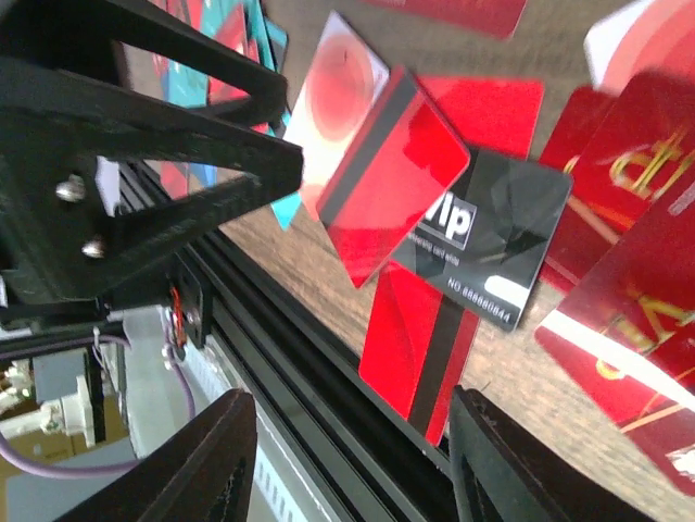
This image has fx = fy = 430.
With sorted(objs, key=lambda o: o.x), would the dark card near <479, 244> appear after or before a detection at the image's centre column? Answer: after
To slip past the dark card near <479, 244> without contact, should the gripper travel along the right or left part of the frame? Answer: left
